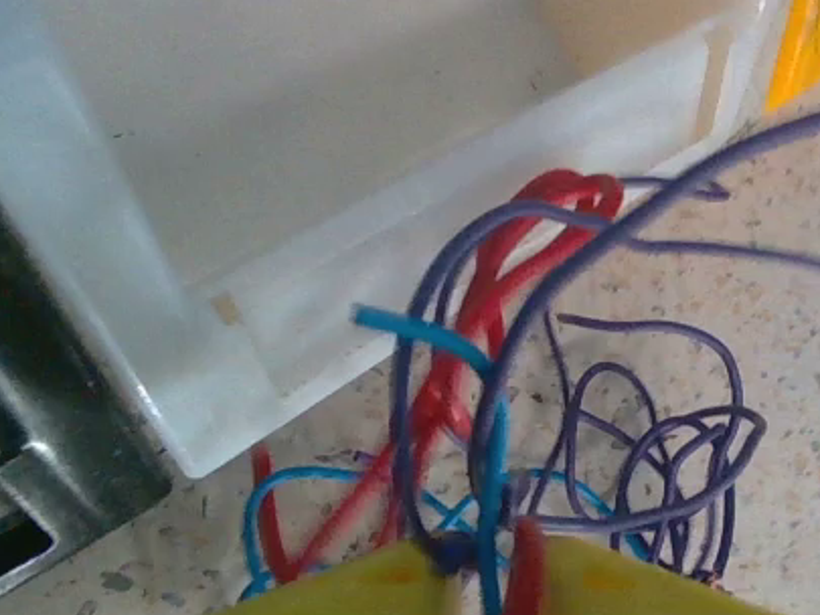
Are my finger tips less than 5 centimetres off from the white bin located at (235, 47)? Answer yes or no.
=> No.
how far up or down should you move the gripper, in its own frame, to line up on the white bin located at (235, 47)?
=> Up: 4.6 centimetres.
